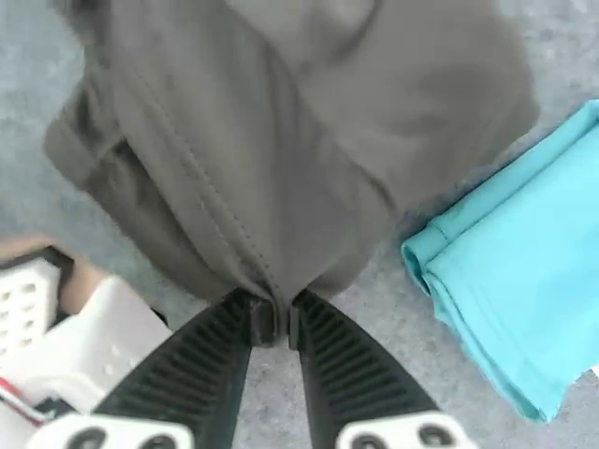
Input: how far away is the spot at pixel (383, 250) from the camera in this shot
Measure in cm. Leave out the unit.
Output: 24.1
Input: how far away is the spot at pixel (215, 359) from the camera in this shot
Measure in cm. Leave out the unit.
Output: 9.8
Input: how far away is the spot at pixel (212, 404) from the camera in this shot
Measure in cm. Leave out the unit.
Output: 8.5
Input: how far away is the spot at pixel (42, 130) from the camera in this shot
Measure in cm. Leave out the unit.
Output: 18.0
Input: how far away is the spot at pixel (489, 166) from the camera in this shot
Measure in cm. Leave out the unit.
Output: 24.3
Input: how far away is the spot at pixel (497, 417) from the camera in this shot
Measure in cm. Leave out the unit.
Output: 30.6
